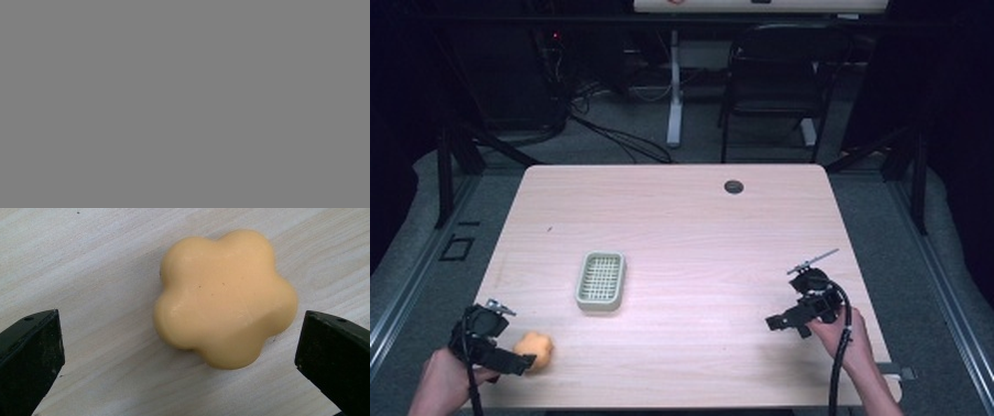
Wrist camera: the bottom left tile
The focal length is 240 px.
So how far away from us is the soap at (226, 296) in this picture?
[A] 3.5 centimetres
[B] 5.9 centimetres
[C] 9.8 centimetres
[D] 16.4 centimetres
C
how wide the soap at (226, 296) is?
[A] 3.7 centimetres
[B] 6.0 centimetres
B
